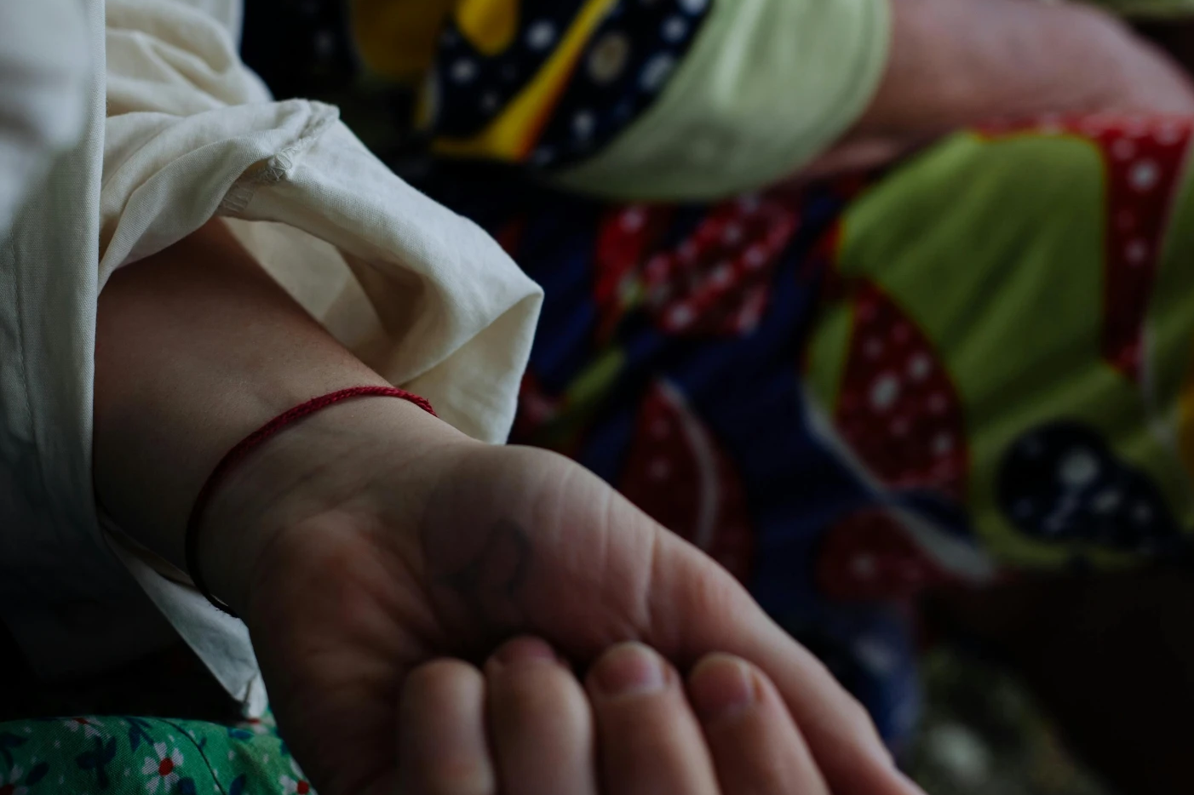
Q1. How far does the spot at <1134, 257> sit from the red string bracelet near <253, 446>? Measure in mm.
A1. Approx. 296 mm

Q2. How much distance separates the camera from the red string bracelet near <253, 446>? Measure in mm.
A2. Approx. 378 mm

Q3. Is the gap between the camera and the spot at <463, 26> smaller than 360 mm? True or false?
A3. False

